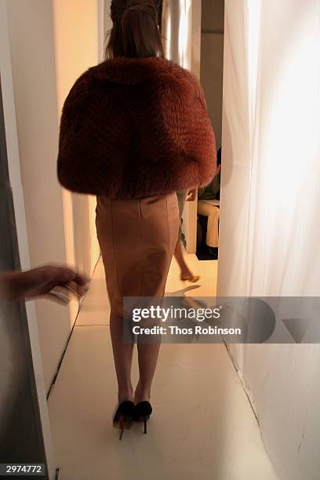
Edge to edge, the black high heel shoe at (x=124, y=416) spans 0.08 meters.
From the image, the width of the brown fur jacket is estimated at 0.51 meters.
The camera sees the tan pencil skirt at a depth of 2.13 meters.
